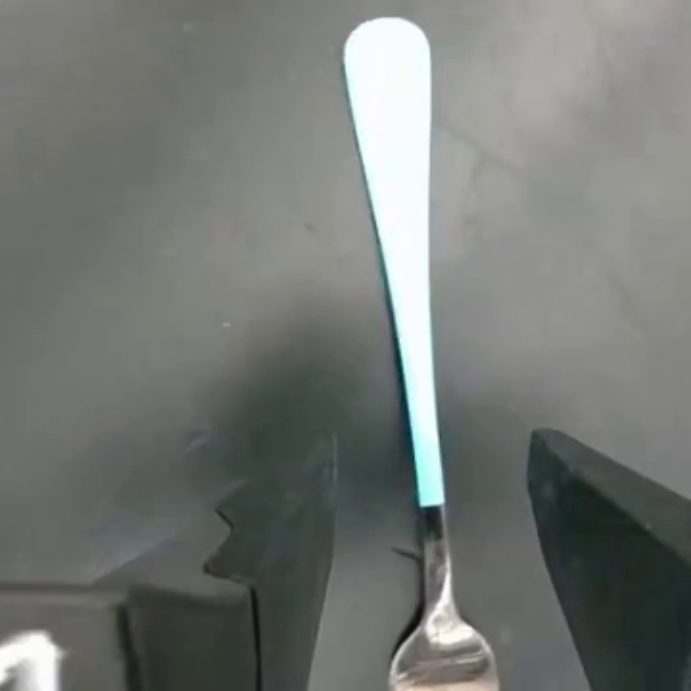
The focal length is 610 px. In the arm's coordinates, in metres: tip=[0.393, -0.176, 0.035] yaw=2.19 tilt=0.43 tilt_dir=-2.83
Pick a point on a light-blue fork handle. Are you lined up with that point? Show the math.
Light-blue fork handle: at (388, 60)
Where the gripper would land: (393, 432)
Offset right in the picture ~ -0.003 m
Offset up in the picture ~ 0.087 m
Picture right, in the arm's axes = (cos(yaw), sin(yaw)) = (cos(2.19), sin(2.19)) = (-0.580, 0.814)
Picture up, in the arm's axes = (-sin(yaw), cos(yaw)) = (-0.814, -0.580)
Move = offset right * picture right + offset up * picture up = -0.003 * (-0.580, 0.814) + 0.087 * (-0.814, -0.580) = (-0.069, -0.053) m
New position = tip + move = (0.393, -0.176) + (-0.069, -0.053) = (0.324, -0.229) m
Length of the move = sqrt((-0.069)**2 + (-0.053)**2) = 0.087 m
Lined up (within 0.02 m)? 0.087 >= 0.02, so no
